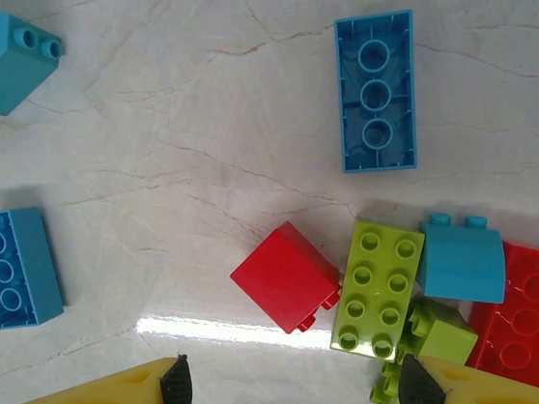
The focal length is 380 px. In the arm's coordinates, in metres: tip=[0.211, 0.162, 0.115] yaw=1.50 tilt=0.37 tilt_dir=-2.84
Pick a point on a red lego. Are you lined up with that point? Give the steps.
Red lego: pixel (287, 277)
Going straight down, the gripper lands at: (317, 293)
Offset right in the image ≈ -0.014 m
Offset up in the image ≈ 0.007 m
Image right, in the arm's axes = (cos(yaw), sin(yaw)) = (cos(1.50), sin(1.50)) = (0.071, 0.997)
Image up, in the arm's axes = (-sin(yaw), cos(yaw)) = (-0.997, 0.071)
Move = offset right × image right + offset up × image up = -0.014 × (0.071, 0.997) + 0.007 × (-0.997, 0.071) = (-0.008, -0.013) m
New position = tip + move = (0.211, 0.162) + (-0.008, -0.013) = (0.203, 0.149) m
Distance to move = √((-0.008)² + (-0.013)²) = 0.015 m
Lined up (within 0.02 m)? 0.015 < 0.02, so yes
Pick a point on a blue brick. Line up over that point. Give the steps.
Blue brick: pixel (373, 43)
Going straight down, the gripper lands at: (317, 293)
Offset right in the image ≈ 0.024 m
Offset up in the image ≈ 0.105 m
Image right, in the arm's axes = (cos(yaw), sin(yaw)) = (cos(1.50), sin(1.50)) = (0.071, 0.997)
Image up, in the arm's axes = (-sin(yaw), cos(yaw)) = (-0.997, 0.071)
Move = offset right × image right + offset up × image up = 0.024 × (0.071, 0.997) + 0.105 × (-0.997, 0.071) = (-0.103, 0.031) m
New position = tip + move = (0.211, 0.162) + (-0.103, 0.031) = (0.108, 0.193) m
Distance to move = √((-0.103)² + 0.031²) = 0.108 m
Lined up to begin with (within 0.02 m)? 0.108 ≥ 0.02, so no
